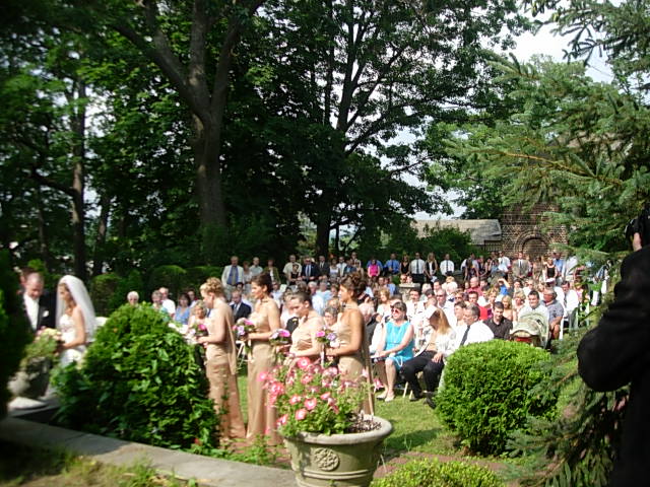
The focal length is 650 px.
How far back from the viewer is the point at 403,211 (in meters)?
31.5

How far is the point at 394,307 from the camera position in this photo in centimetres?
1159

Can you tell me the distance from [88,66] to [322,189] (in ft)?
37.7

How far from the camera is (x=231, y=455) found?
666 cm

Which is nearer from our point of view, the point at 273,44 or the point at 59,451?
the point at 59,451

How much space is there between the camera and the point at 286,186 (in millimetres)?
28938

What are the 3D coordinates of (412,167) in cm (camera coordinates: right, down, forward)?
(433, -373, 3225)

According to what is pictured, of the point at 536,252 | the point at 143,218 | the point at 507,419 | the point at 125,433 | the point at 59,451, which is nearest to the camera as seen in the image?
the point at 59,451

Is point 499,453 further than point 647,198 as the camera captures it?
Yes

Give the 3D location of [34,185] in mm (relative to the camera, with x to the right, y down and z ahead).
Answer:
(-3952, -793, 8883)

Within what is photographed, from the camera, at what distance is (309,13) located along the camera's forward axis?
26.5 m

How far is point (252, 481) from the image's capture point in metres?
4.29

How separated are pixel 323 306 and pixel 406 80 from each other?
1735 cm

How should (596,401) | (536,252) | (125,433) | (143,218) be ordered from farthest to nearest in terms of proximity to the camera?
1. (536,252)
2. (143,218)
3. (125,433)
4. (596,401)

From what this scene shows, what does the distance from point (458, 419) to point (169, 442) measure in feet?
10.6

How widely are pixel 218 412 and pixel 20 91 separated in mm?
3988

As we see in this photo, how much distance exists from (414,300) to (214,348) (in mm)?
8427

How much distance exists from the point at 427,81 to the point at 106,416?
2729 centimetres

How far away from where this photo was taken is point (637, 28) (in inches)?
165

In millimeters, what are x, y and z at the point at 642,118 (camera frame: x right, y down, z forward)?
(1852, -732, 3816)

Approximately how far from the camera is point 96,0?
6734 millimetres

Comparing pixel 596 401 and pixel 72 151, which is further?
pixel 72 151

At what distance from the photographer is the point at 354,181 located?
28594 millimetres
